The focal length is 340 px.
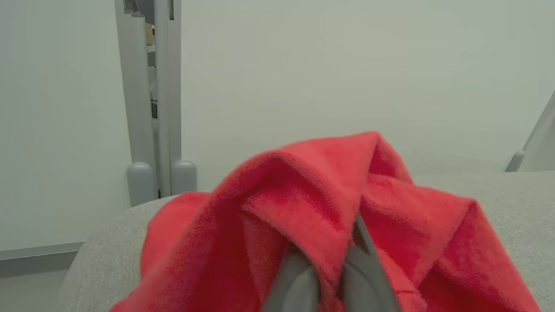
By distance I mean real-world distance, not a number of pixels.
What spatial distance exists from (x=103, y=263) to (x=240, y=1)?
39.8 cm

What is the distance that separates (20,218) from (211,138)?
12.84 inches

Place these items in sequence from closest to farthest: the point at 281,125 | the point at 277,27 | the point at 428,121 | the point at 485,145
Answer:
the point at 277,27 → the point at 281,125 → the point at 428,121 → the point at 485,145

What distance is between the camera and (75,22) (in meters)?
0.47

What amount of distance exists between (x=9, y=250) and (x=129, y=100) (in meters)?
0.34

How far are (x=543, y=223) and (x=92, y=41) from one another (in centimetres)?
60.6

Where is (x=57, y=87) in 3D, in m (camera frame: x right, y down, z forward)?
(-0.300, -0.094, 0.498)

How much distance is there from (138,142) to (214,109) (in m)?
0.13

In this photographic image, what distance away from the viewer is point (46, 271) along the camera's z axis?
638 mm

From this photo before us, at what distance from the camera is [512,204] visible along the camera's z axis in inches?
14.40

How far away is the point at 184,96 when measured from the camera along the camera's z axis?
1.816 feet

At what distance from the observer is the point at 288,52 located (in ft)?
1.85

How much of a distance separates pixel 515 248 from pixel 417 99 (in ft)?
1.50

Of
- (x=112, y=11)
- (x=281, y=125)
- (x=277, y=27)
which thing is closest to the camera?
(x=112, y=11)

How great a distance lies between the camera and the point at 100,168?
0.57m

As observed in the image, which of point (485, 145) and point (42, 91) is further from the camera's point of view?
point (485, 145)

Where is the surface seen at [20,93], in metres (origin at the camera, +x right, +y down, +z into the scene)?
(-0.343, -0.084, 0.488)

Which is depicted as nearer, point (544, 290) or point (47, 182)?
point (544, 290)

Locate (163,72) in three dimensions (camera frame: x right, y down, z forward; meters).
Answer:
(-0.167, -0.124, 0.528)

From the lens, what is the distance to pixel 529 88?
2.536 feet

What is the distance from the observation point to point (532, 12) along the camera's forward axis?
0.66 metres

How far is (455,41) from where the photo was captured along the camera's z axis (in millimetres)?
642

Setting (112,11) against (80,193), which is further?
(80,193)
